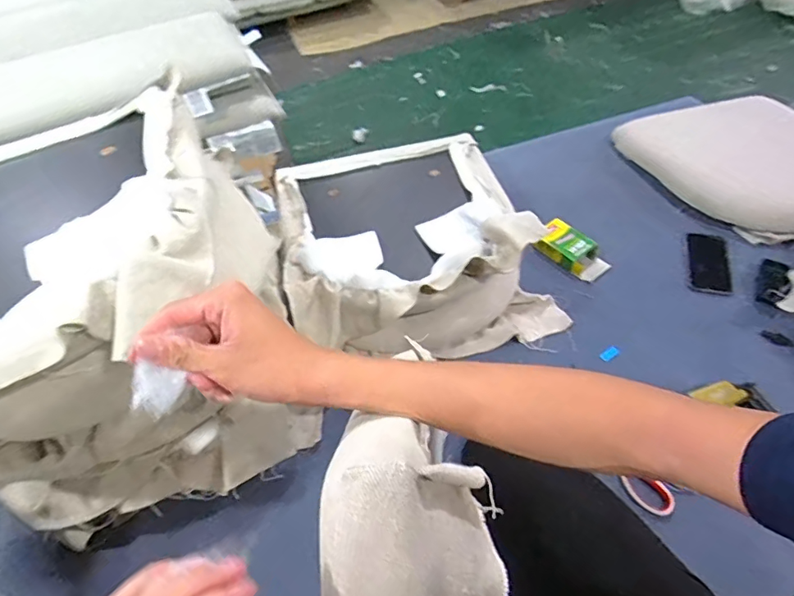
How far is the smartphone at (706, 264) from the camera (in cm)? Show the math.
Edges: (709, 235), (709, 292)
Physical size across the view ≈ 11.4 cm
Size in the image = 292 - 235 = 57 px
Focal length ≈ 500 px
Distance from the camera = focal length × physical size / size in the image = 500 × 11.4 / 57 = 100.0 cm
